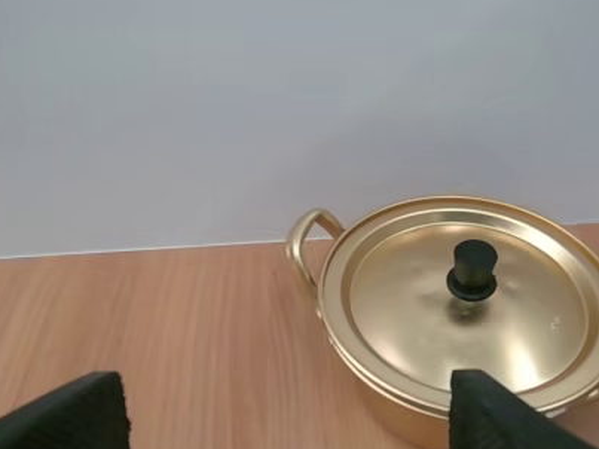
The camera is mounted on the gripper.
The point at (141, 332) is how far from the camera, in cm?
About 41.3 centimeters.
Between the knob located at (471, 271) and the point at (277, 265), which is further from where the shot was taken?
The point at (277, 265).
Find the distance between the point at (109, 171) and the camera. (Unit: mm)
About 435 millimeters.
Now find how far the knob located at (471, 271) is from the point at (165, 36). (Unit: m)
About 0.234 meters.
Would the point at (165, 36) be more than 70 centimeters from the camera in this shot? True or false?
False.
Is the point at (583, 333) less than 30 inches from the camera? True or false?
True.
